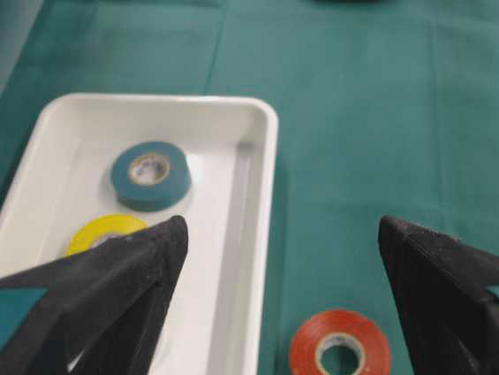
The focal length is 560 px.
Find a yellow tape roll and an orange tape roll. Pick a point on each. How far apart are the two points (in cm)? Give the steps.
Yellow tape roll: pixel (104, 227), depth ≈ 47.4 cm
Orange tape roll: pixel (332, 327), depth ≈ 42.4 cm
Offset across the image ≈ 20.1 cm
Depth offset = 47.4 − 42.4 = 5.0 cm
Total distance = √(offset across the image² + depth offset²) = √(20.1² + 5.0²) = 20.7 cm
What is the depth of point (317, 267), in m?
0.474
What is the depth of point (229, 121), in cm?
53.8
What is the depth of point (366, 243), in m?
0.485
